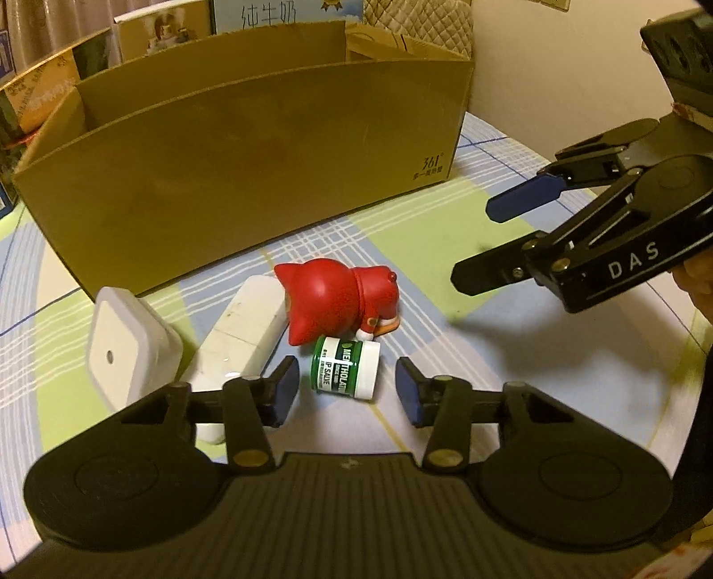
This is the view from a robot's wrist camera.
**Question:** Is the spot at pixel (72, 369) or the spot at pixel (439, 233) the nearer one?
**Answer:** spot at pixel (72, 369)

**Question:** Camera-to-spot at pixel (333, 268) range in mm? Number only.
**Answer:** 184

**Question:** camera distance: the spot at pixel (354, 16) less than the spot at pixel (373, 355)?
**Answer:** no

